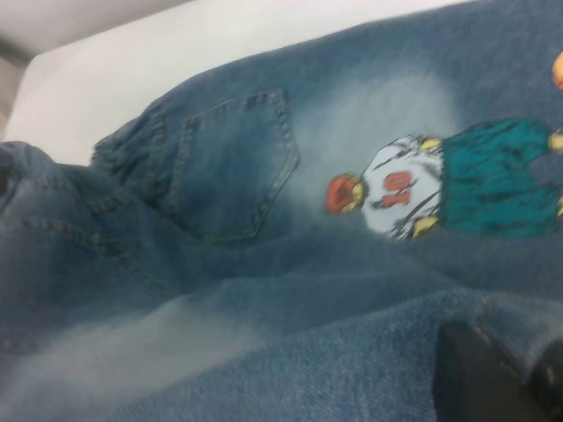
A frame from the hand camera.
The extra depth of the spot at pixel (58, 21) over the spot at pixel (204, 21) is 22 centimeters.
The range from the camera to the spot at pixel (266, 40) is 50 centimeters.
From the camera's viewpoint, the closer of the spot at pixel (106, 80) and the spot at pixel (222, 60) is the spot at pixel (222, 60).
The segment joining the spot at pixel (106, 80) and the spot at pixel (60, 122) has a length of 11 centimeters.
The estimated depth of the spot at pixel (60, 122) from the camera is 75 centimeters.
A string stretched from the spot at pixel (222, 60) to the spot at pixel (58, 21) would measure 40 centimeters.
